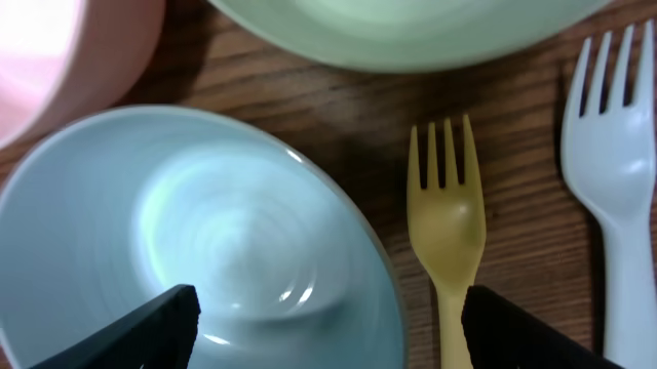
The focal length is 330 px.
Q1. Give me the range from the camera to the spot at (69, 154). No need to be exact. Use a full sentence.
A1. Along the camera's viewing axis, the spot at (69, 154) is 9 centimeters out.

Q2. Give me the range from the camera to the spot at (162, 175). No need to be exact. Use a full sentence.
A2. Along the camera's viewing axis, the spot at (162, 175) is 12 centimeters out.

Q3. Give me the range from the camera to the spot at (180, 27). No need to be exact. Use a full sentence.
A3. Along the camera's viewing axis, the spot at (180, 27) is 12 centimeters out.

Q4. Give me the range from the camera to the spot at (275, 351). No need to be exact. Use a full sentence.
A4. Along the camera's viewing axis, the spot at (275, 351) is 14 centimeters out.

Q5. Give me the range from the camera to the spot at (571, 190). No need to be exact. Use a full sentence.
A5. Along the camera's viewing axis, the spot at (571, 190) is 11 centimeters out.

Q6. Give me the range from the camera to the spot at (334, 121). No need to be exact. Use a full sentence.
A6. Along the camera's viewing axis, the spot at (334, 121) is 12 centimeters out.

